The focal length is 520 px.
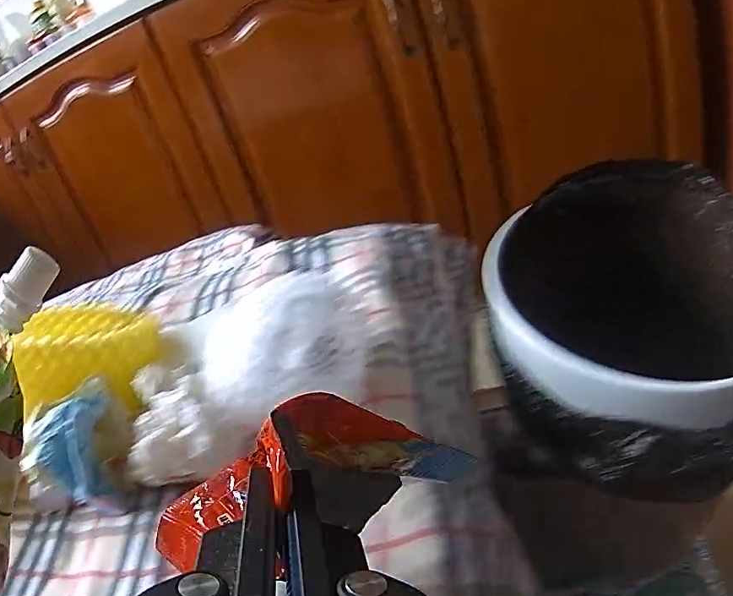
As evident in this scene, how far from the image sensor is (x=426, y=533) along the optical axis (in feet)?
0.599

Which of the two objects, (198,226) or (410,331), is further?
(198,226)

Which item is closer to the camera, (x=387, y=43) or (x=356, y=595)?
(x=356, y=595)

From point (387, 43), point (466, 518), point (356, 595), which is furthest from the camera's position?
point (387, 43)

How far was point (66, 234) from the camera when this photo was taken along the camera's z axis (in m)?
1.121

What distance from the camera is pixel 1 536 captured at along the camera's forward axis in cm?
13.7

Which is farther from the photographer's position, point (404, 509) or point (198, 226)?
point (198, 226)

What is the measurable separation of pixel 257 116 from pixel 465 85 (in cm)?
36.3

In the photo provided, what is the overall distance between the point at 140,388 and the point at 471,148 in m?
0.731

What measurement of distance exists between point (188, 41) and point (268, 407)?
804mm

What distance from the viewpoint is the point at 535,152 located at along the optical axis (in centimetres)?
82.3

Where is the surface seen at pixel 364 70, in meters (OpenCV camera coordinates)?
(0.008, -0.368, 0.792)

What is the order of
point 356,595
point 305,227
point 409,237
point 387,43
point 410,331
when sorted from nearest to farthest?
point 356,595 < point 410,331 < point 409,237 < point 387,43 < point 305,227

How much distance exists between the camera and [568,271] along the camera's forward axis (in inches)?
13.62

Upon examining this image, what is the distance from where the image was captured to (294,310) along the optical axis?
0.758 feet

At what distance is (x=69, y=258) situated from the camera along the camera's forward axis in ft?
3.819

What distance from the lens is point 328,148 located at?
892mm

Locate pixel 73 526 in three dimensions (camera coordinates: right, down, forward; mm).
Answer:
(-157, 125, 232)

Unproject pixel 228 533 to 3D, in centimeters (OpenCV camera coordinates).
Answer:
(-2.6, 4.6, 9.2)

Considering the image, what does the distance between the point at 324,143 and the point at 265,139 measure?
109mm

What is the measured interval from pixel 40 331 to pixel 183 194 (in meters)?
0.811

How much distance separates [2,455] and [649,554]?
0.432m

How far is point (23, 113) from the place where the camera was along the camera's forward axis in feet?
3.042
